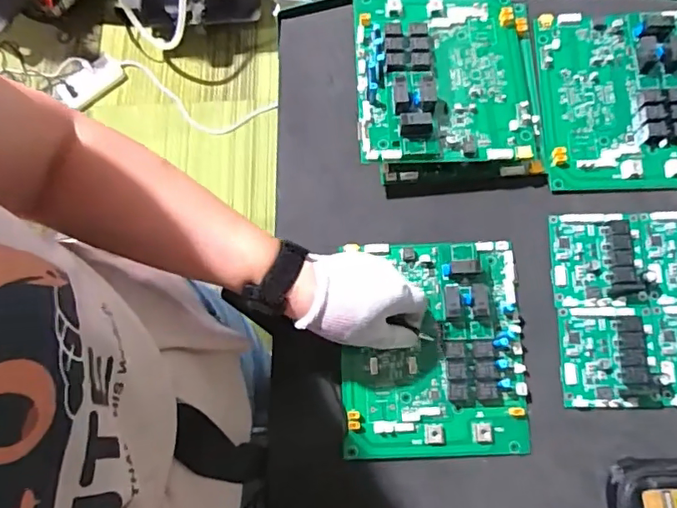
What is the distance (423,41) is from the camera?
536mm

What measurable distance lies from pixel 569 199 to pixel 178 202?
14.76 inches

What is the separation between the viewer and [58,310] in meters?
0.234

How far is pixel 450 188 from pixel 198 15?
1197mm

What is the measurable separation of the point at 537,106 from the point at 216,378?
1.357 ft

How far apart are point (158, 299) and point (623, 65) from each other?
0.520 meters

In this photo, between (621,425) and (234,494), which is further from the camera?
(621,425)

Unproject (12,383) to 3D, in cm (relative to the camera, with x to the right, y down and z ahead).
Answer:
(-12.6, 5.0, 20.9)

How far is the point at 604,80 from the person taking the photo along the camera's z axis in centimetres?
54.7

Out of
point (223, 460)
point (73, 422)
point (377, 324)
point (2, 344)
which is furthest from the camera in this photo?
point (377, 324)

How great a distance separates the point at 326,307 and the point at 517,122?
27.4 centimetres

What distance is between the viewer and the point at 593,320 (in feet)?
1.605

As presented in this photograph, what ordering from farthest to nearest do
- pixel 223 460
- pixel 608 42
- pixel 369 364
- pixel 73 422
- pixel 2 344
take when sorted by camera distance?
pixel 608 42 → pixel 369 364 → pixel 223 460 → pixel 73 422 → pixel 2 344

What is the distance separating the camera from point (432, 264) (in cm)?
51.3

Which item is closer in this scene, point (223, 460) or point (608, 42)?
point (223, 460)

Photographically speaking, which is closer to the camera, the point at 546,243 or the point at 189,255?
the point at 189,255

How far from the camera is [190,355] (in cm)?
39.6

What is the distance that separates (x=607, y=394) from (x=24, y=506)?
18.01 inches

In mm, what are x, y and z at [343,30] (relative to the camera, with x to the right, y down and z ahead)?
(7, -247, 585)

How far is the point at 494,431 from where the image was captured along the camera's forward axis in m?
0.472

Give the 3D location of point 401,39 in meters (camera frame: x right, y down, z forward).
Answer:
(0.065, -0.217, 0.533)

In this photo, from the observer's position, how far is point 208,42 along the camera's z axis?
1561mm

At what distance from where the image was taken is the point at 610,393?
18.51 inches
